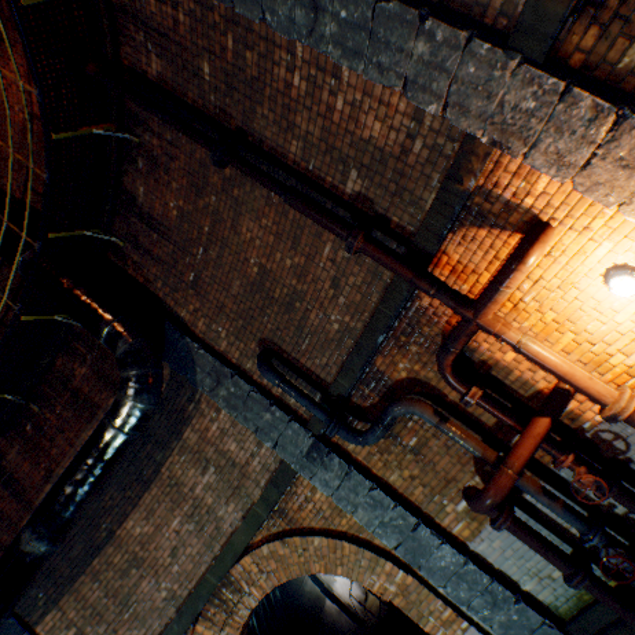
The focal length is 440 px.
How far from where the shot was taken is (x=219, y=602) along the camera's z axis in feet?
23.6

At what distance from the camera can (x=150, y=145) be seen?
6.46 m

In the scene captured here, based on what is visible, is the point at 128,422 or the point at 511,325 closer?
the point at 511,325

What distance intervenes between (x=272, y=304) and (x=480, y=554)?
14.9 ft

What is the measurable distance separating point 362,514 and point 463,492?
1861 millimetres

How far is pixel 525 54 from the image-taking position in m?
2.99

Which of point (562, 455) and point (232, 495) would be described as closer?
point (562, 455)

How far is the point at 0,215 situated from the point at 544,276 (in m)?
7.83

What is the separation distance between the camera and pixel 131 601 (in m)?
7.45

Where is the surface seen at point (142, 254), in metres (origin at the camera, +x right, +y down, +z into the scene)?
(-3.00, -1.08, 7.46)

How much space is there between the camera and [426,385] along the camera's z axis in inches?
228

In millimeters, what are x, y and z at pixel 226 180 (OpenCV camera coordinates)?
(-1263, -1886, 5987)

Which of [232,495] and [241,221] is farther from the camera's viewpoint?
[232,495]

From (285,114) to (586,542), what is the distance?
5.88 metres

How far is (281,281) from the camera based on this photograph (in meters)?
6.30

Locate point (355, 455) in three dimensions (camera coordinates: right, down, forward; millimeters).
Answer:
(560, 2066, 6664)

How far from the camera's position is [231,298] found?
688 cm

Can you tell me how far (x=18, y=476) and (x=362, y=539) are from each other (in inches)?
250

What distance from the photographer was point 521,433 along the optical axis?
4.77m

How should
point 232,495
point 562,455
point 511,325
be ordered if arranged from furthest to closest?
point 232,495
point 562,455
point 511,325

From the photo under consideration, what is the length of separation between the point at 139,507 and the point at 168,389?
6.99 feet

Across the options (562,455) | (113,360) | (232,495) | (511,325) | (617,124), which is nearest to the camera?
(617,124)

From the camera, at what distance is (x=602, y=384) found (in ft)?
13.8
